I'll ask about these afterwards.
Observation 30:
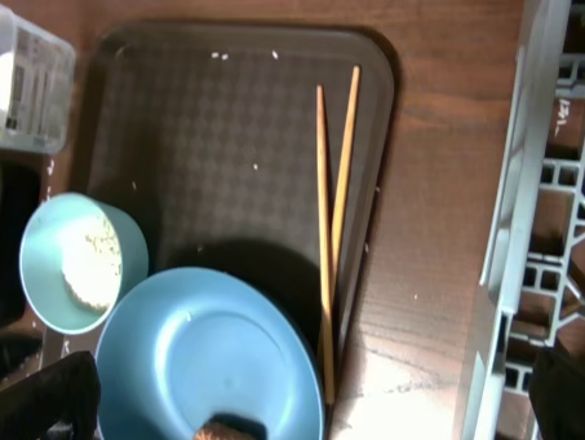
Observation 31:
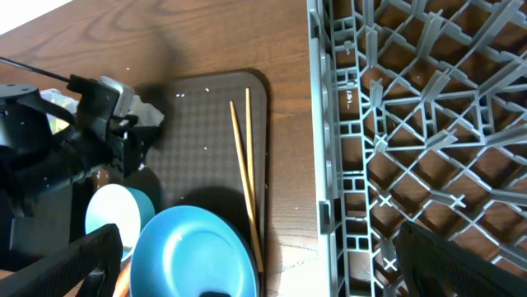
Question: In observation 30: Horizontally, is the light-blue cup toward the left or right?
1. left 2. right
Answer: 1

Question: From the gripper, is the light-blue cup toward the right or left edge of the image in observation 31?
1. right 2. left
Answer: 2

